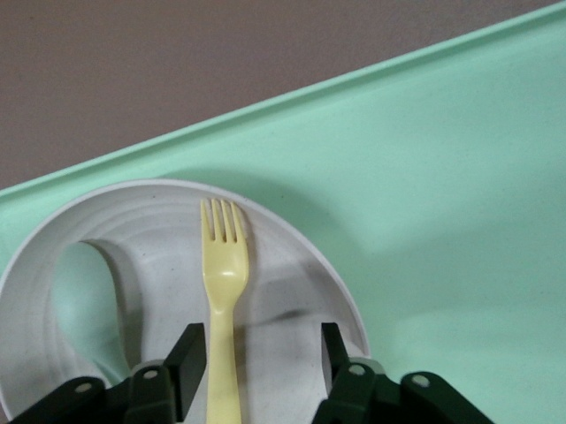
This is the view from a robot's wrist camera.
**Question:** please estimate depth for the small pale-yellow plastic fork
(in inches) A rough figure will do. Leave out the unit.
**Answer:** 7

**Question:** What depth would a depth sensor at the camera report for point (x=256, y=212), in inches? A rough figure will do. Leave out the unit.
**Answer:** 6

